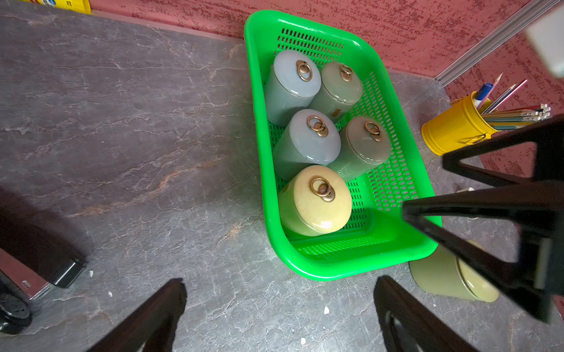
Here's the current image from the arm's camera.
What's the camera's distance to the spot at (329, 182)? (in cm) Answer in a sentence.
Looking through the camera, the spot at (329, 182) is about 24.0cm away.
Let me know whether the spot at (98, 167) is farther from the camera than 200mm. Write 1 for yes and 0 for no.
1
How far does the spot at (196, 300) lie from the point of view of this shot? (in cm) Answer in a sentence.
The camera sees the spot at (196, 300) at a depth of 23.7cm.
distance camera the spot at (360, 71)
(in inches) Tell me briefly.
The camera is separated from the spot at (360, 71) by 15.7in.
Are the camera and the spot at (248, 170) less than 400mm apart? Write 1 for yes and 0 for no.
1
